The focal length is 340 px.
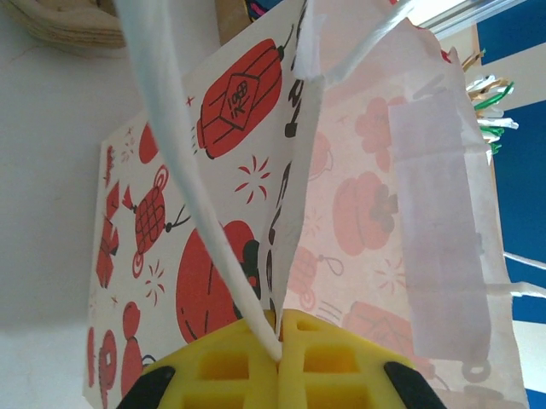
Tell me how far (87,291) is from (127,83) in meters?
0.20

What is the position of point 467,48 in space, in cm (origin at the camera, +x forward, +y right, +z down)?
(73.0, 42.7, -34.3)

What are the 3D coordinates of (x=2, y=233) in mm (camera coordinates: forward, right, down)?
(248, -202, 22)

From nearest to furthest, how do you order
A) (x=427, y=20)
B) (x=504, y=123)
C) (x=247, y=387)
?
1. (x=247, y=387)
2. (x=504, y=123)
3. (x=427, y=20)

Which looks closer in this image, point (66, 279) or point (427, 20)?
point (66, 279)

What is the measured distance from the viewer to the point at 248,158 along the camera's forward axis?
12.2 cm

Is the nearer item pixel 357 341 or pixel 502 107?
pixel 357 341

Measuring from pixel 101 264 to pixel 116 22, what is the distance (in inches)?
7.31

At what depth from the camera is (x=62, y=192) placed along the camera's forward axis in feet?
0.91

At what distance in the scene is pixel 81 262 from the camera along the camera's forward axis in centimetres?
28.0

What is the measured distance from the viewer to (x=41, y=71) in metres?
0.28

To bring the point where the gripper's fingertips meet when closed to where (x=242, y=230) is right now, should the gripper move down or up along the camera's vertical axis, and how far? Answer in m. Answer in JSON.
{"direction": "up", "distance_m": 0.026}

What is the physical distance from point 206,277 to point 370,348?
8.4cm

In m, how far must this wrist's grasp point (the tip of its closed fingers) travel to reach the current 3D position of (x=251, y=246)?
0.03

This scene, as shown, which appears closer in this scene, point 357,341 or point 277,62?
point 357,341

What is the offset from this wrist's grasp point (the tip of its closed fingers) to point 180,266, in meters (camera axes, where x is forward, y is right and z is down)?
(0.064, -0.045, -0.006)

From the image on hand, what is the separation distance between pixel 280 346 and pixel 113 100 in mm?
314

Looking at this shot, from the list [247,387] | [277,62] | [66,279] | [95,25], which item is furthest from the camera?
[66,279]

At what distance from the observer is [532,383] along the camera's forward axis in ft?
2.04

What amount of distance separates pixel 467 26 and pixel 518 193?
384 mm

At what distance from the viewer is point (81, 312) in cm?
27.6

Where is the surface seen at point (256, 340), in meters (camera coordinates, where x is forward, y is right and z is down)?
(0.073, -0.004, 0.030)

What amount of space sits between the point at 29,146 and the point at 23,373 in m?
0.17

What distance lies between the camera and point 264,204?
0.11m

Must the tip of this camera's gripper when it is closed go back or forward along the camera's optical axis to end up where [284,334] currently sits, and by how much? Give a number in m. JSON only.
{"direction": "back", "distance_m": 0.017}

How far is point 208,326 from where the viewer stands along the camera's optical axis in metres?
0.13

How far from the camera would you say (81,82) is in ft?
0.97
